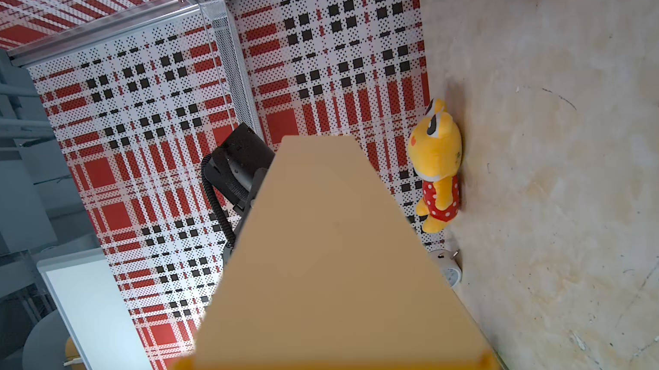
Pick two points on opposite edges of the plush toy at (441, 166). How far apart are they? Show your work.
True size ~ 7.3 cm
Opposite edges: (413, 166), (459, 166)
Size in the image = 459 - 413 = 46 px
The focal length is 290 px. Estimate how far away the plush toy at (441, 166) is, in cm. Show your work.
Depth = focal length * true size / size in the image = 290 * 7.3 / 46 = 46.0 cm
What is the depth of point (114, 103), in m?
0.73
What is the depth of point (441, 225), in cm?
53.4
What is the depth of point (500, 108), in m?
0.35
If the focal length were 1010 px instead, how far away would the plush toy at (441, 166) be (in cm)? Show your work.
Depth = focal length * true size / size in the image = 1010 * 7.3 / 46 = 160.3 cm
